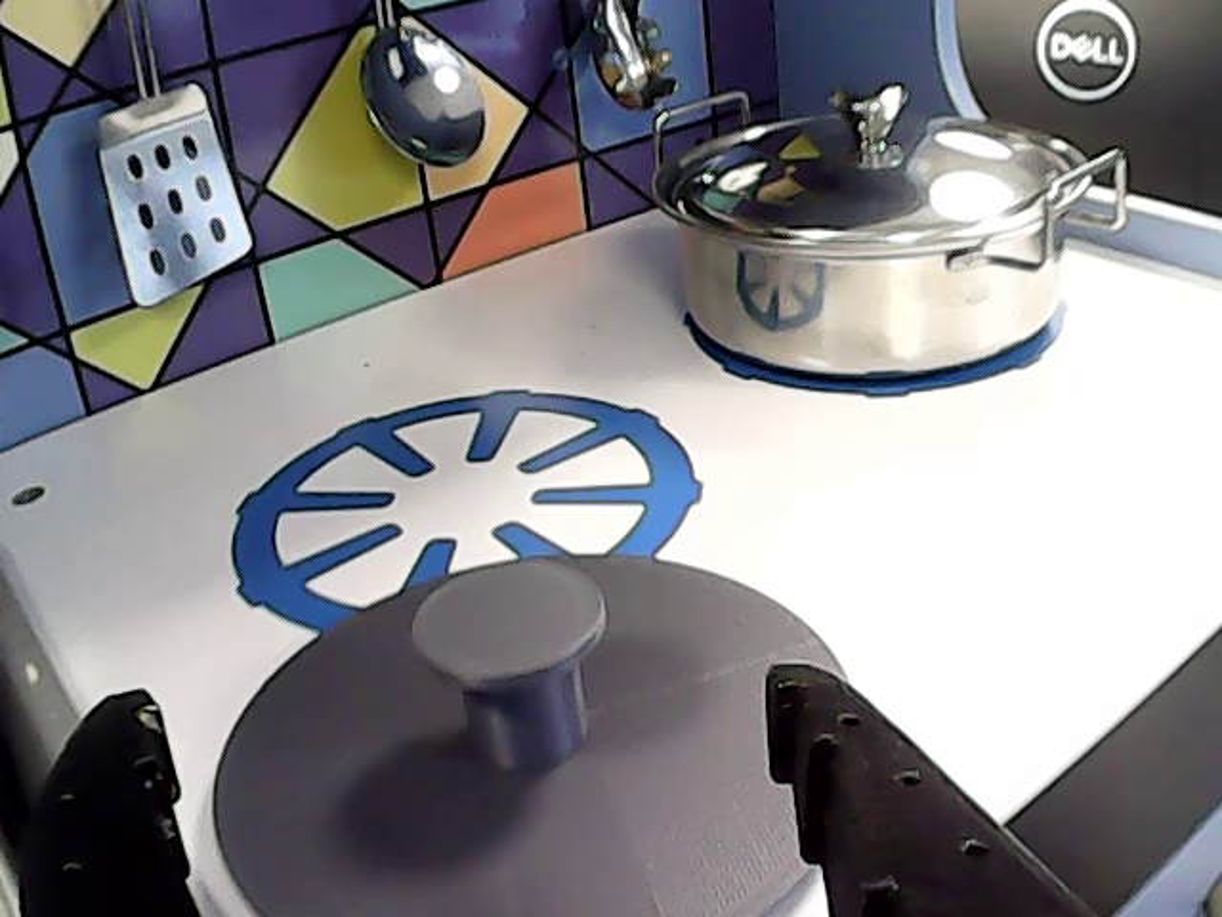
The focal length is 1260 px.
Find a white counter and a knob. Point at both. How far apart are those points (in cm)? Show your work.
White counter: at (917, 516), depth ≈ 24.1 cm
Knob: at (510, 650), depth ≈ 17.2 cm
Difference across the image ≈ 7.2 cm
Depth difference = 24.1 - 17.2 = 6.9 cm
Straight-line distance = √(difference across the image² + depth difference²) = √(7.2² + 6.9²) = 10.0 cm
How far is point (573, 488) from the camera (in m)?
0.264
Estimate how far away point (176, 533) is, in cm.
26.3
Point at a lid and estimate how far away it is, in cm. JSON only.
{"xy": [382, 803], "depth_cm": 17.9}
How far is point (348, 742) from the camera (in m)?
0.192
